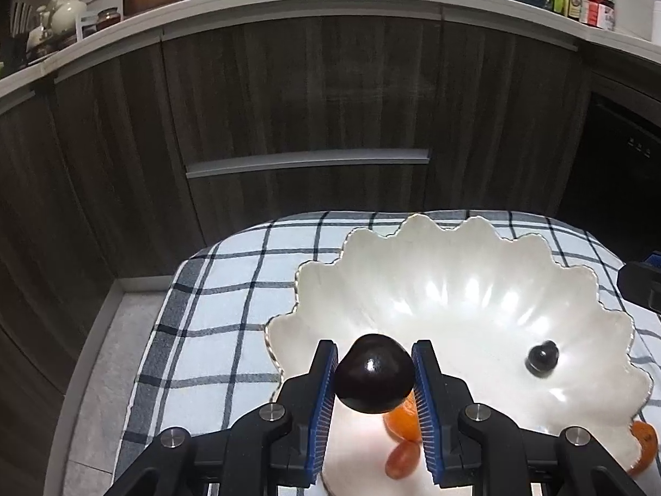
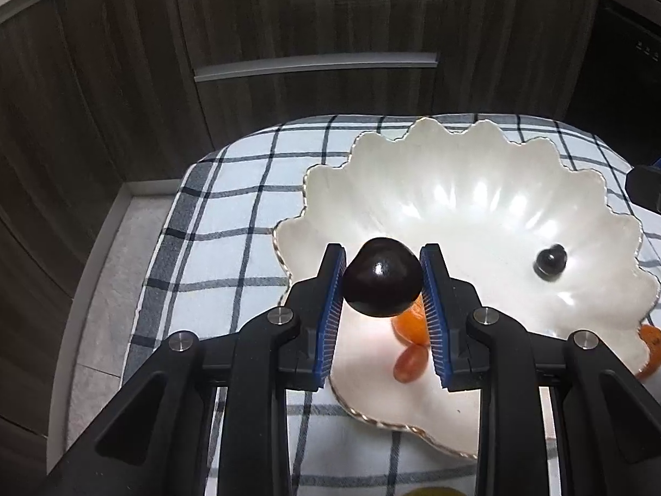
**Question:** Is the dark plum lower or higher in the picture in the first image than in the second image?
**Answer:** Lower.

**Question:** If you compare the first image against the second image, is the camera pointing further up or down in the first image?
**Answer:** Up.

